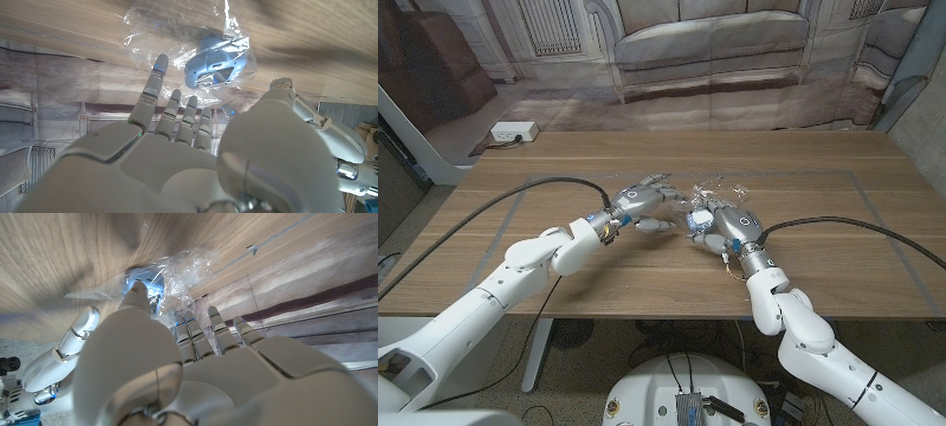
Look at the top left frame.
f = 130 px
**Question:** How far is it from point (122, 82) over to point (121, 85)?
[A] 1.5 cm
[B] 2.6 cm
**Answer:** [A] 1.5 cm

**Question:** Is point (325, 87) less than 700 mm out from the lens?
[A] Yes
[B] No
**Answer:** [A] Yes

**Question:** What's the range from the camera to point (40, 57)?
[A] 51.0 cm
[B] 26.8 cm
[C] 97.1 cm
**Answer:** [A] 51.0 cm

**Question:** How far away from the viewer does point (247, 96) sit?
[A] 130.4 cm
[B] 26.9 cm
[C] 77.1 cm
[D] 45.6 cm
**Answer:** [C] 77.1 cm

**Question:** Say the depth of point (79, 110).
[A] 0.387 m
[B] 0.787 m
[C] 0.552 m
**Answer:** [C] 0.552 m

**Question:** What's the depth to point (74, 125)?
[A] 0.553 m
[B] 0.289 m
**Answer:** [A] 0.553 m

